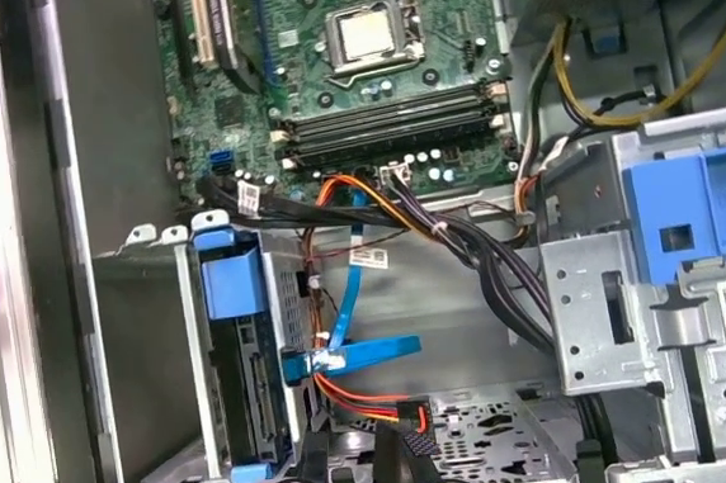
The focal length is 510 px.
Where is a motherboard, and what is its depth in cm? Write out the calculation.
Pixel: (315, 65)
Endpoints: (165, 76), (508, 76)
Size in pixels = 508 - 165 = 343 px
Real size: about 25.2 cm
Distance from the camera = focal length * real size / size in pixels = 510 * 25.2 / 343 = 37.5 cm
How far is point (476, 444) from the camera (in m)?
0.274
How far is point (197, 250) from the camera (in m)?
0.232
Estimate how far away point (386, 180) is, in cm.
32.8
